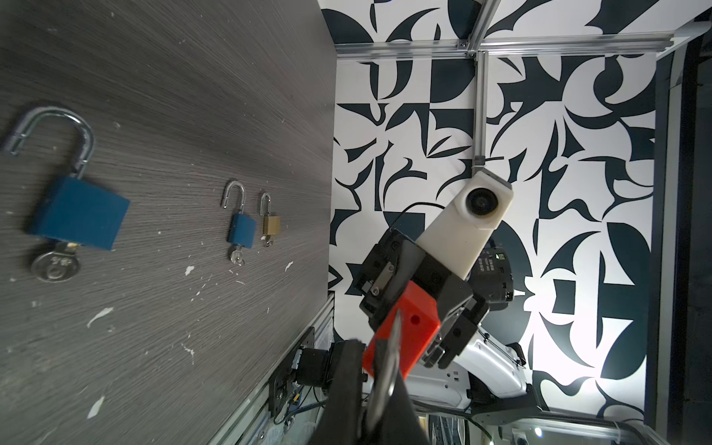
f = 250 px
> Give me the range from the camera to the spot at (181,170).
Maybe 23.5 centimeters.
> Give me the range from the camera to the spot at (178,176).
Maybe 23.2 centimeters.
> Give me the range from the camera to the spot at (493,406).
Maybe 40.1 centimeters.
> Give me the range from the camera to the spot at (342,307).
Maybe 82.6 centimeters.
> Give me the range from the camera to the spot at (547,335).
Maybe 73.9 centimeters.
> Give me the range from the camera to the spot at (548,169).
Maybe 74.1 centimeters.
